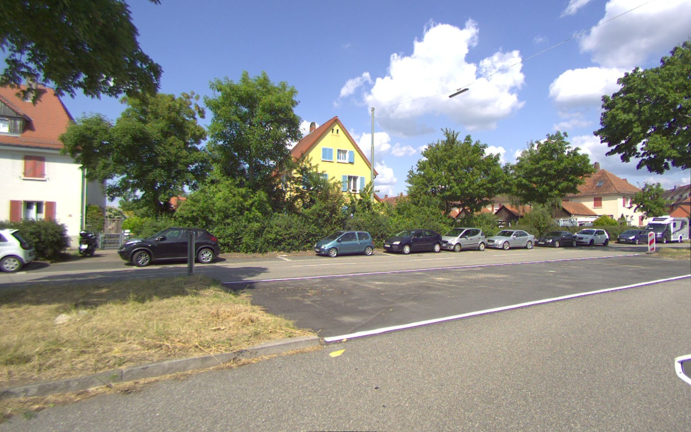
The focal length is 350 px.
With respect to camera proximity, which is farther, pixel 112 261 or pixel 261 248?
pixel 261 248

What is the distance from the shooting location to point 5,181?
879 inches

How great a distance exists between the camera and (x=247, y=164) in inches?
796

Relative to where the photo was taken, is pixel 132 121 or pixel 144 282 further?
pixel 132 121

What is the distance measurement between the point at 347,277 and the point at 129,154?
13.7 meters

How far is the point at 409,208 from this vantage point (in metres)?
25.7

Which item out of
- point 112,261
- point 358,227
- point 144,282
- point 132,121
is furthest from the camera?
point 358,227

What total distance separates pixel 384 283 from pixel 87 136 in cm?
1590

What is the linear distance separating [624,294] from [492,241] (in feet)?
65.5

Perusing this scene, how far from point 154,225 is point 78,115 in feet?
19.5

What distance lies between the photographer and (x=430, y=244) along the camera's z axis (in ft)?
75.9

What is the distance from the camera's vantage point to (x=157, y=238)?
49.4 ft

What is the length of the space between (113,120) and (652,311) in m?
23.1

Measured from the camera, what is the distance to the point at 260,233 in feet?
64.7

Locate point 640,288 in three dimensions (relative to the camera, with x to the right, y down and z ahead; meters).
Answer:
(6.43, 1.47, 7.79)

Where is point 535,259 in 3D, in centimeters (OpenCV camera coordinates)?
(792, 166, 1499)

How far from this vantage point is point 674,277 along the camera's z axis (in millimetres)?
9547

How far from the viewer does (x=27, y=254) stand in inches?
527

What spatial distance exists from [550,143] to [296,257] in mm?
27402

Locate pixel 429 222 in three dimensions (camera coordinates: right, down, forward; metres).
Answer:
(5.85, 0.27, 25.58)

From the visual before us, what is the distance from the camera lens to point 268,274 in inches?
403

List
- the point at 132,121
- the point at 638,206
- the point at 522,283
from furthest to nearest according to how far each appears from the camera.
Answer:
the point at 638,206 > the point at 132,121 > the point at 522,283
